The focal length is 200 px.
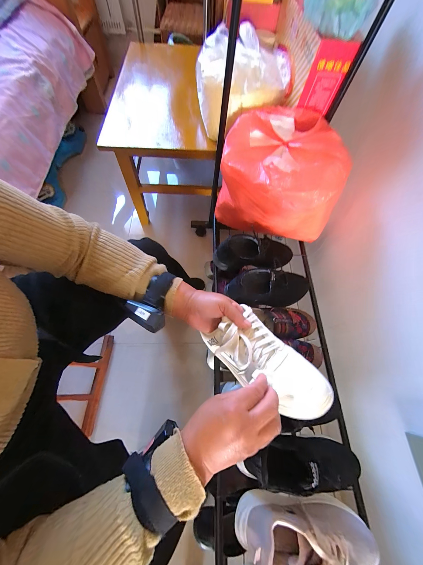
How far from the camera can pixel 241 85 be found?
0.527m

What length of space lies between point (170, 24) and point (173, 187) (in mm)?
848

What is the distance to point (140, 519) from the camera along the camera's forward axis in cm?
20.6

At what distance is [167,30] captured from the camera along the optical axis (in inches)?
39.18

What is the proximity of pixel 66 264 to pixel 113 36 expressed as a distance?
1840 millimetres

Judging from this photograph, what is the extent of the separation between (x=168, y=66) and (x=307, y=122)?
0.706 m

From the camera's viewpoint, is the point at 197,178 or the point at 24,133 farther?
the point at 197,178

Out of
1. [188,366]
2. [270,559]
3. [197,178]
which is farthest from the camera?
[197,178]

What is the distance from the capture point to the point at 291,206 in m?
0.498

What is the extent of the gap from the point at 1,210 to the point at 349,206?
2.720 feet

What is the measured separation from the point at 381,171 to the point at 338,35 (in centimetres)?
32.9

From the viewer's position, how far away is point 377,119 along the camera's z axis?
0.525 meters

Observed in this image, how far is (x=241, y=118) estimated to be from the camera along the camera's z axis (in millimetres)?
529

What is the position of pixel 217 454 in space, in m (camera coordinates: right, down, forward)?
(0.006, 0.187, 0.222)

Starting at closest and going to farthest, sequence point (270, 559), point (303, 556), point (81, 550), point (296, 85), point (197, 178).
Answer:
point (81, 550)
point (270, 559)
point (303, 556)
point (296, 85)
point (197, 178)

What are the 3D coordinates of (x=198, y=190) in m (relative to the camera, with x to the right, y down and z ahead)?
(-0.054, -0.369, 0.805)

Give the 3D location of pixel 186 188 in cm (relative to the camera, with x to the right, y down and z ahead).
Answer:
(-9.9, -37.8, 80.7)

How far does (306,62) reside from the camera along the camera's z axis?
19.40 inches

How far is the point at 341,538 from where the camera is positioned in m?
0.346

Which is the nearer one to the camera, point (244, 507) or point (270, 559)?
point (270, 559)

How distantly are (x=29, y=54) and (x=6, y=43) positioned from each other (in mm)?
86

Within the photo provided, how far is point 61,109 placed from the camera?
824 mm

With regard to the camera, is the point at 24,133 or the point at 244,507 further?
the point at 24,133
